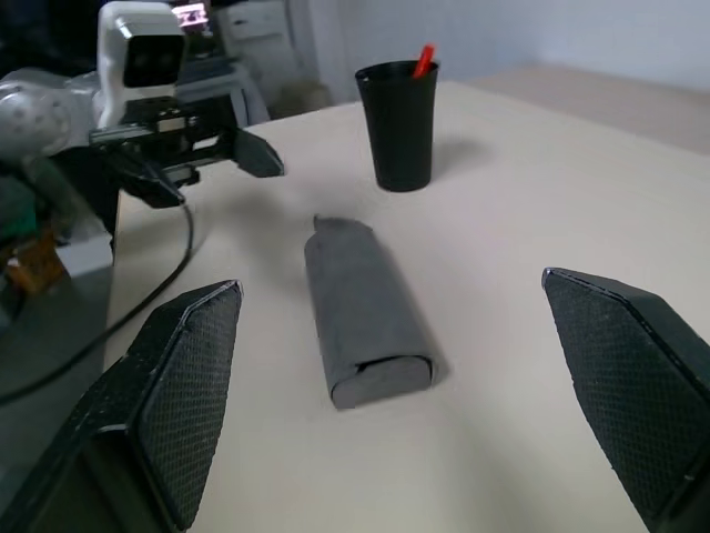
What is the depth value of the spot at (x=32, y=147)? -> 33.5 cm
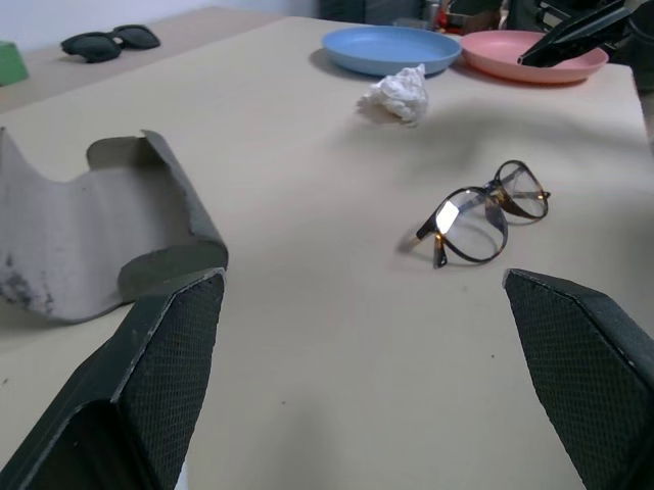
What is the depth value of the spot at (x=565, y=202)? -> 29.1 cm
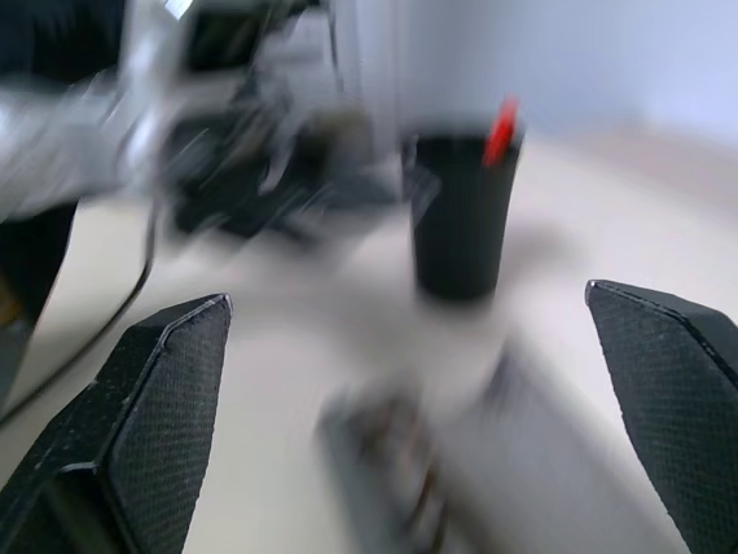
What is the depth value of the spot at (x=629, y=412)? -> 8.8 cm
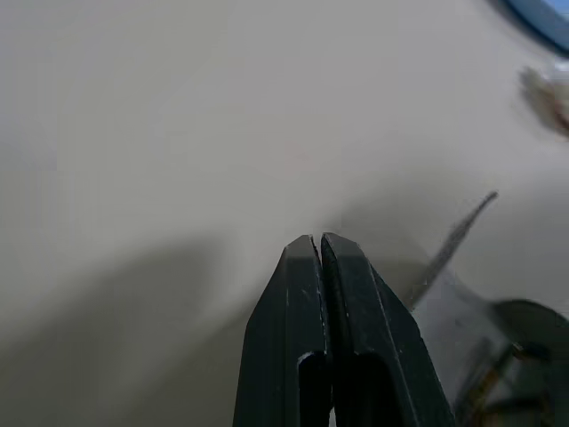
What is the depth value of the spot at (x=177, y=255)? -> 12.7 cm
